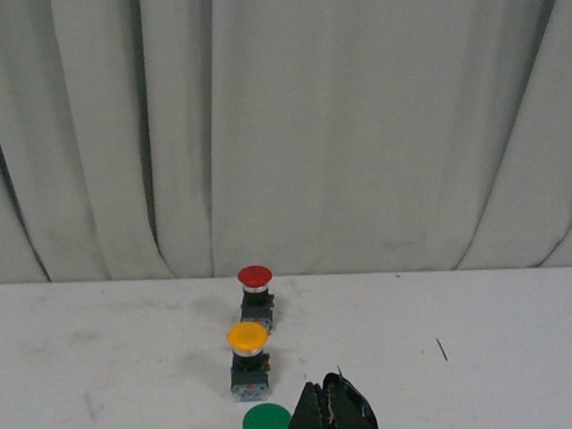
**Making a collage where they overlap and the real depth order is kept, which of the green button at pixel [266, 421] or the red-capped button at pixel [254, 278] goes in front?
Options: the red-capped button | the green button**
the green button

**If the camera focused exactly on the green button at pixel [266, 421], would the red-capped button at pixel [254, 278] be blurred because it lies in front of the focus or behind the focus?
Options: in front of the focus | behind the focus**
behind the focus

